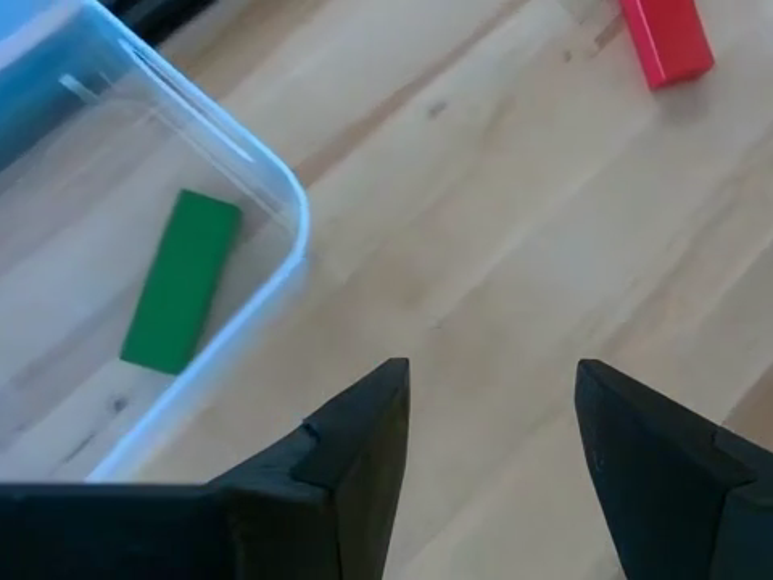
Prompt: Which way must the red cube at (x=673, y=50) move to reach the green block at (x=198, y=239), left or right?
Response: left

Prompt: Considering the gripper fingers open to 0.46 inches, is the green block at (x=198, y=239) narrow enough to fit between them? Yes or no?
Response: no

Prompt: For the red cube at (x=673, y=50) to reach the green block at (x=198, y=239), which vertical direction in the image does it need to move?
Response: down

